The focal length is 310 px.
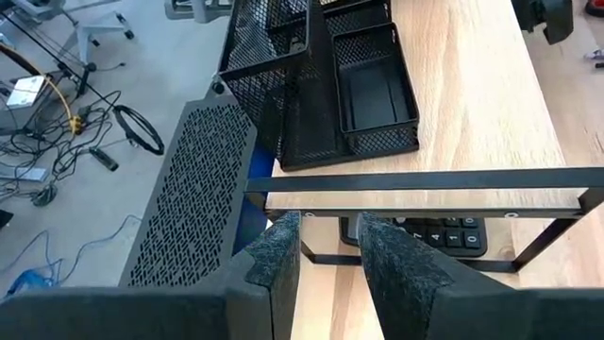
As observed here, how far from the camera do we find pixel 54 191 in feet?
5.59

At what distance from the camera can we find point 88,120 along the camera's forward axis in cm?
198.5

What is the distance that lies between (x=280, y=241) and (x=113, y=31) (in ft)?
10.51

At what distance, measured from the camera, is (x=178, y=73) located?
1.98 meters

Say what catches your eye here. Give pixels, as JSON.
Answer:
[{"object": "organizer", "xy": [325, 80]}]

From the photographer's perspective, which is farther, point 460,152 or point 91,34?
point 91,34

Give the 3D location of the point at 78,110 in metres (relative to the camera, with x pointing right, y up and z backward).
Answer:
(-1.566, 0.439, -2.097)

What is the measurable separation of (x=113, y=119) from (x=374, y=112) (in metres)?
2.10

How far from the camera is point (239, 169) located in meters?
0.65

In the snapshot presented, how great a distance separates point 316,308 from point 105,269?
4.461ft

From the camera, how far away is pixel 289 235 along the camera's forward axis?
8.4 centimetres

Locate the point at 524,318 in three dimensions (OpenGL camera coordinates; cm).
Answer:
(2.7, -1.8, -3.7)

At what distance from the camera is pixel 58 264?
1.42 m

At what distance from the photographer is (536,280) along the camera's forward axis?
280mm

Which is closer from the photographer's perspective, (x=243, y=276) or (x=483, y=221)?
(x=243, y=276)

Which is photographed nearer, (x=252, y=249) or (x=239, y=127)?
(x=252, y=249)

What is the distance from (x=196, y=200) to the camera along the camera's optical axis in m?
0.64

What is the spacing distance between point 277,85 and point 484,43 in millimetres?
185
